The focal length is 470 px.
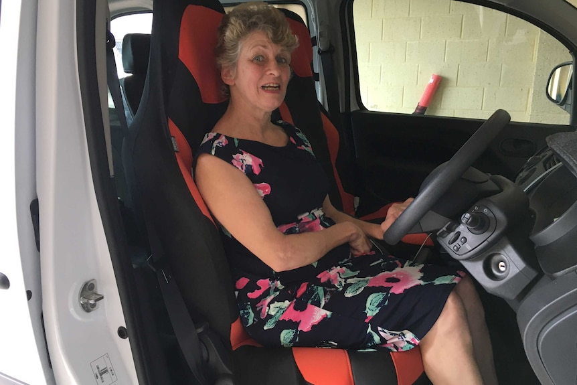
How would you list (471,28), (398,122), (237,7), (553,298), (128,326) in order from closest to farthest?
(553,298)
(128,326)
(237,7)
(398,122)
(471,28)

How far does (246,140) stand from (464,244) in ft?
2.21

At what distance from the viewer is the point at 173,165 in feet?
3.78

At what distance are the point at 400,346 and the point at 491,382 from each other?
0.26 meters

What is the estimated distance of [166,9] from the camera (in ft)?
3.95

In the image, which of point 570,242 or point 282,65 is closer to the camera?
point 570,242

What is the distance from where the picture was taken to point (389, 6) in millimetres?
3006

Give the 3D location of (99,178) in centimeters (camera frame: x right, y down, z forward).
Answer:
(-38, -3, 94)

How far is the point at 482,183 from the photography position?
37.5 inches

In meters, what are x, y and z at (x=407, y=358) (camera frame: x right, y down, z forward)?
(0.30, 0.41, 1.16)

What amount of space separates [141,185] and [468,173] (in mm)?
771

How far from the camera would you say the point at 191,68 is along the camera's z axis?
1271 millimetres

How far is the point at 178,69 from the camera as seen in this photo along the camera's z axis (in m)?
1.23

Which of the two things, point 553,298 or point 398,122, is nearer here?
point 553,298

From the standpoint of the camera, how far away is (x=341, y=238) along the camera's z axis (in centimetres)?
138

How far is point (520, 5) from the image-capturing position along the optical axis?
5.41 feet

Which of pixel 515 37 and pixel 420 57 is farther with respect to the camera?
pixel 420 57

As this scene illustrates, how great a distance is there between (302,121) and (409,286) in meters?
0.83

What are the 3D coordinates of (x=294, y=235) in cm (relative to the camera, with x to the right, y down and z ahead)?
(2, 12, 127)

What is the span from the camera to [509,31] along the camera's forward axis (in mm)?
2520

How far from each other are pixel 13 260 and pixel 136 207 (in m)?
0.38

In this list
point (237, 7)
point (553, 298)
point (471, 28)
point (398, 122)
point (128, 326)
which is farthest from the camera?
point (471, 28)

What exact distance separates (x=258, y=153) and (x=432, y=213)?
0.56 m
